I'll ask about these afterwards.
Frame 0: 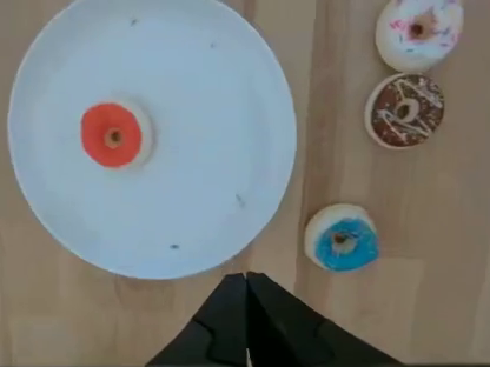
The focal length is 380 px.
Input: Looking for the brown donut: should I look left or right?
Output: right
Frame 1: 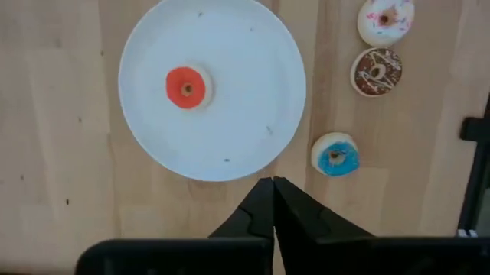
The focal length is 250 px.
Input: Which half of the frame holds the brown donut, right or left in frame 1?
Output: right
